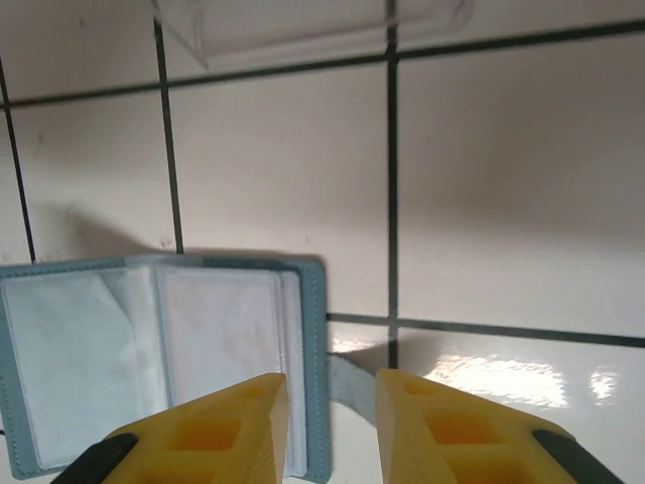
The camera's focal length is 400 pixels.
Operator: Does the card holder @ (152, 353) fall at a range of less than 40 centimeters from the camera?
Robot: Yes
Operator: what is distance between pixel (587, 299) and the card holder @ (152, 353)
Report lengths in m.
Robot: Looks like 0.192 meters.
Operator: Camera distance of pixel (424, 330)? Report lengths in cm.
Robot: It's about 15.6 centimeters away.
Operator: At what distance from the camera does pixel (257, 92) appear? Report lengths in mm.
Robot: Pixel (257, 92) sits about 160 millimeters away.
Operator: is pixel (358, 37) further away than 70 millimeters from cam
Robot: Yes
